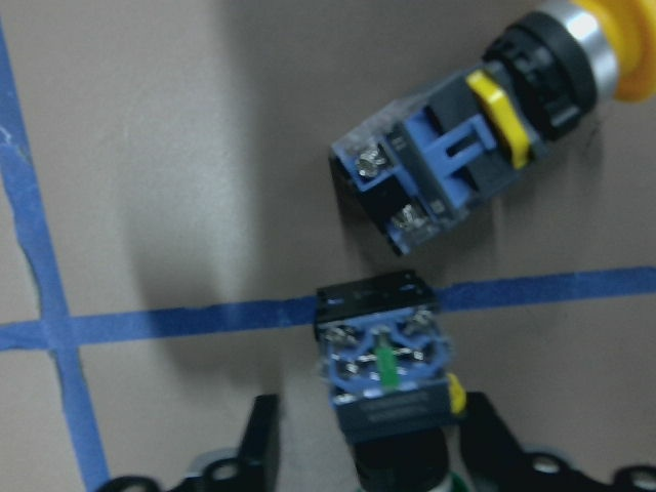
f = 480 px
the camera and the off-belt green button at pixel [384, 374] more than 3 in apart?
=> yes
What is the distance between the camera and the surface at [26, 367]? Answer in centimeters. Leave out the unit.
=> 15.4
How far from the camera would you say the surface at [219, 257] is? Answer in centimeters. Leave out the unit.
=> 14.8
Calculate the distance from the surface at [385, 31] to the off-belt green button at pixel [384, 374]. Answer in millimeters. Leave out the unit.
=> 95
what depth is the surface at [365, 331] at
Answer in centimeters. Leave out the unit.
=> 12.7
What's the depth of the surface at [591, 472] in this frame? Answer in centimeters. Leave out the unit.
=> 17.7
